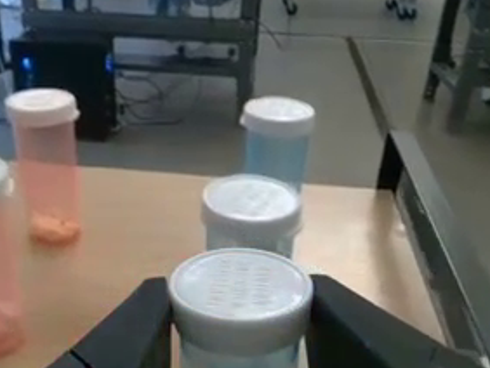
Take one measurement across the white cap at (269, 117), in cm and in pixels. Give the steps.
True span ≈ 2.6 cm
Edge pixels: (242, 117), (313, 117)
Apparent span = 313 − 242 = 71 px
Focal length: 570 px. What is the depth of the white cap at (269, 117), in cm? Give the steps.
Depth = focal length × true span / apparent span = 570 × 2.6 / 71 = 20.9 cm
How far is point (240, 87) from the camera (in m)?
3.194
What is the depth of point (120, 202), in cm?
27.5
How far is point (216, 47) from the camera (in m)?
3.456
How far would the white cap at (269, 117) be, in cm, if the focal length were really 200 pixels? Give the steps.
Depth = focal length × true span / apparent span = 200 × 2.6 / 71 = 7.3 cm
